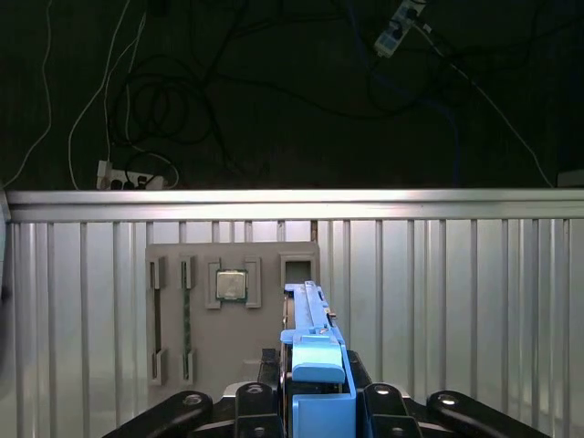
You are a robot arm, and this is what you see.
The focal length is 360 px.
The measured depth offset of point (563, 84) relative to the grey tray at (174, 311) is 0.862 meters.
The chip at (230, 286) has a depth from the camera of 0.414 meters.
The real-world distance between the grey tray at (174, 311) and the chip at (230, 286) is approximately 0.074 meters.
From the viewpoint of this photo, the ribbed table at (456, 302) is 0.442 meters away.
